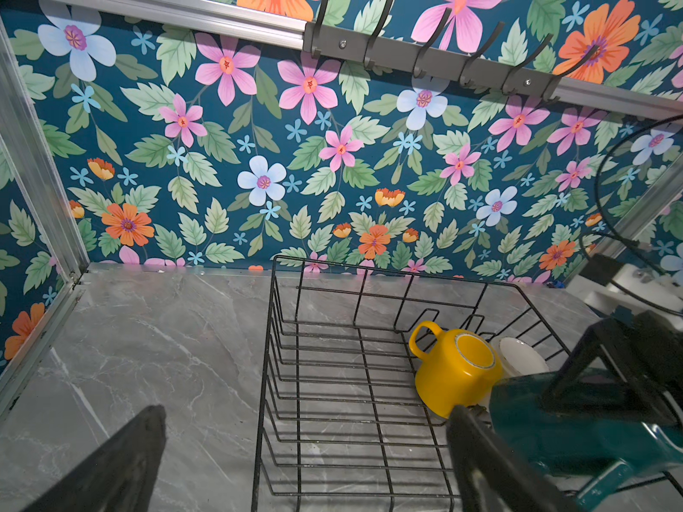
Check whether the surface at (411, 202) lies at a greater depth than the surface at (306, 164). Yes or no? yes
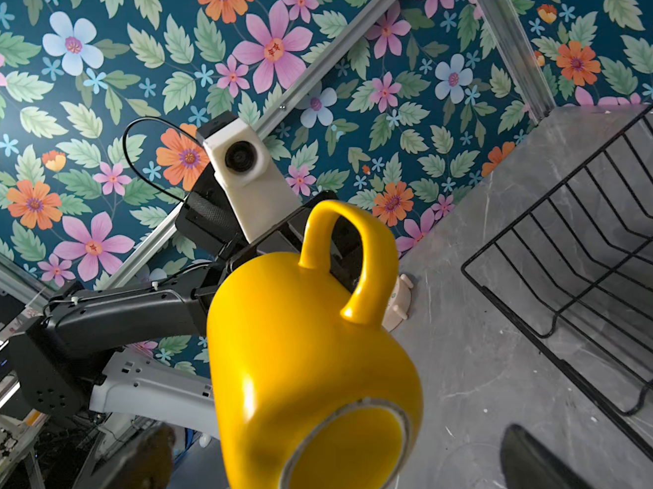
Check whether the surface at (578, 315) lies at a greater depth than the surface at (260, 391). Yes or no? yes
